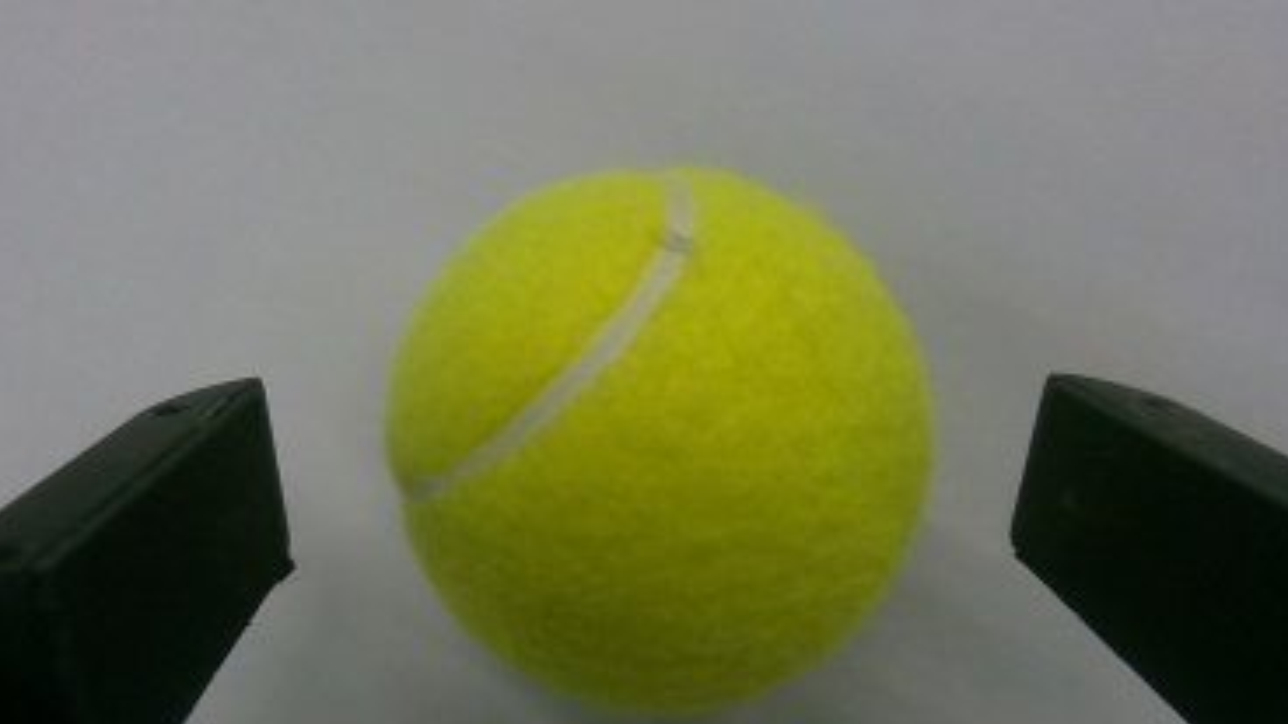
The true width of the ball is 5.9 cm.
The distance from the camera to the ball comes out to 6.9 cm.
